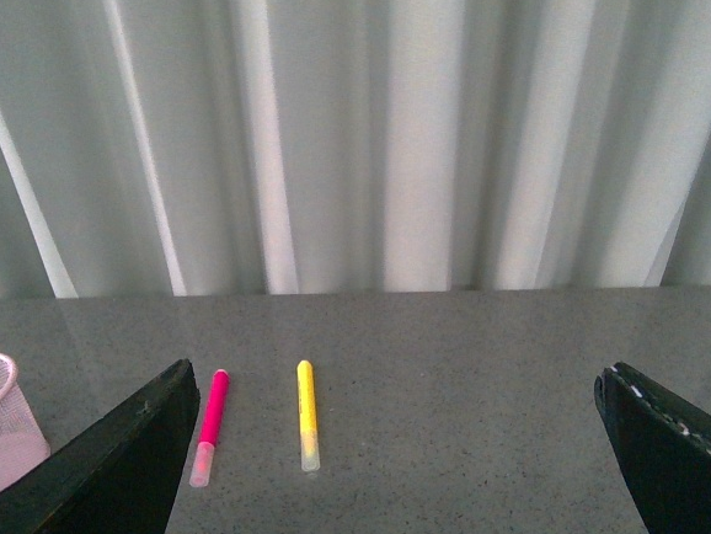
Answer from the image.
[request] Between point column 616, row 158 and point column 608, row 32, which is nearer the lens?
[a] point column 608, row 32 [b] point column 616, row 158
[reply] a
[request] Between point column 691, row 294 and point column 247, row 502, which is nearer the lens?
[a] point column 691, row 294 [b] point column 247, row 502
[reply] b
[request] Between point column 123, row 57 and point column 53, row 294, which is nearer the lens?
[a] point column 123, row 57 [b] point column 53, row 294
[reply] a
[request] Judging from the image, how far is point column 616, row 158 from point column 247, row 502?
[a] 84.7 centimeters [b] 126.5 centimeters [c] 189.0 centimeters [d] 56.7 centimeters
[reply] d
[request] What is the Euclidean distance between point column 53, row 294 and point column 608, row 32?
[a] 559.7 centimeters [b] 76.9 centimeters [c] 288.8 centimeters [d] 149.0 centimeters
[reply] b
